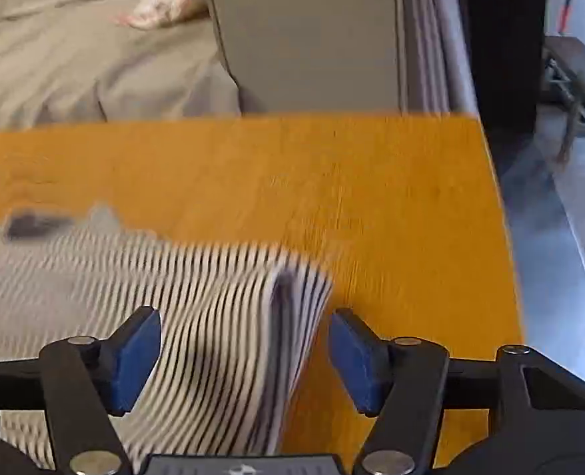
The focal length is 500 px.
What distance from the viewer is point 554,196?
1.022m

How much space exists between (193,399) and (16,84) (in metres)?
0.780

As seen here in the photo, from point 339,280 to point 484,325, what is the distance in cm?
6.8

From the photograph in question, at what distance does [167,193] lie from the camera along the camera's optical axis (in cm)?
29.1

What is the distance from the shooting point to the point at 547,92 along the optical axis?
122.7 cm

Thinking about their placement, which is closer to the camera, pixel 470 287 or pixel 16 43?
pixel 470 287

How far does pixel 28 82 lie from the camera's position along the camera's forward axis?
0.704 m

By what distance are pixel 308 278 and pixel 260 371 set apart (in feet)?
0.127

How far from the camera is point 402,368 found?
0.088 meters

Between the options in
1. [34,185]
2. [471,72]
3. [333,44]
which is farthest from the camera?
[471,72]

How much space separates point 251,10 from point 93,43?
36.6 centimetres

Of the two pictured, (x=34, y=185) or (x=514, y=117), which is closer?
(x=34, y=185)

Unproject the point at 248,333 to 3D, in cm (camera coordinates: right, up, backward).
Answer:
(-1.3, -2.9, -14.9)

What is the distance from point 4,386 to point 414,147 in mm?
267

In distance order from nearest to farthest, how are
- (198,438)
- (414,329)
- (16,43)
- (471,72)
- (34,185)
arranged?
(198,438) → (414,329) → (34,185) → (16,43) → (471,72)

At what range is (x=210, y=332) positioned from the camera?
152 millimetres

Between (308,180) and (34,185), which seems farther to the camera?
(34,185)

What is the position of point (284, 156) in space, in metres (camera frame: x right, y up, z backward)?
(-0.005, 0.050, -0.306)

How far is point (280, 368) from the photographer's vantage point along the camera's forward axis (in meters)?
0.148

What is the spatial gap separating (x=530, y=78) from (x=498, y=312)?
107.9cm

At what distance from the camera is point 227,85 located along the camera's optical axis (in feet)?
1.978

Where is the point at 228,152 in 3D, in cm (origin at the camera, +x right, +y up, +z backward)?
(-4.1, 5.5, -31.8)

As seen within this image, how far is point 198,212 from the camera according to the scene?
10.78 inches
